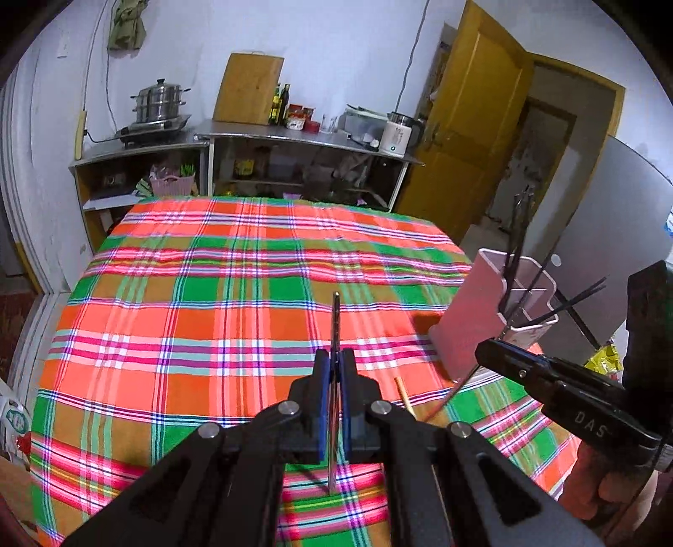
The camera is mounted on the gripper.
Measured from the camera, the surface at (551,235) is 200 centimeters away.
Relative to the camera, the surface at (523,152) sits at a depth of 249 centimeters.
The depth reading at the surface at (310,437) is 7 centimeters.
